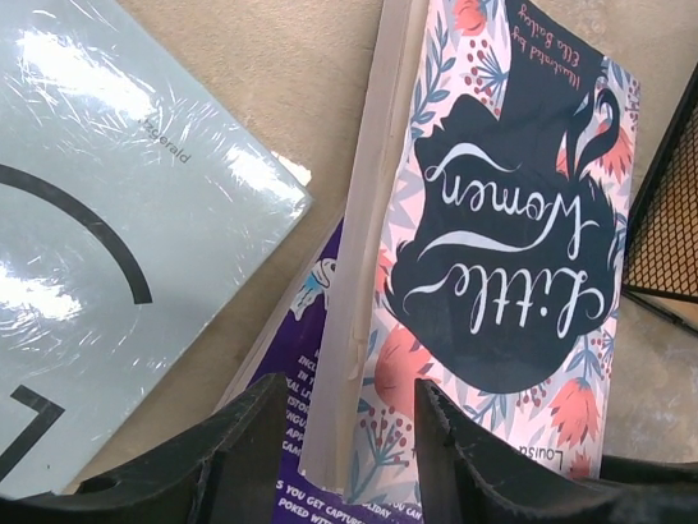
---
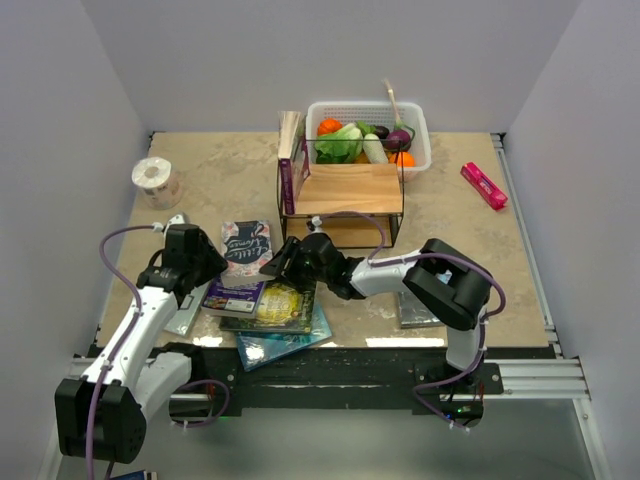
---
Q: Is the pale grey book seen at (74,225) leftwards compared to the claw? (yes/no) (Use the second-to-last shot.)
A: yes
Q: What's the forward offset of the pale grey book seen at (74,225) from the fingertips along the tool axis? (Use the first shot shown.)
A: 0.047 metres
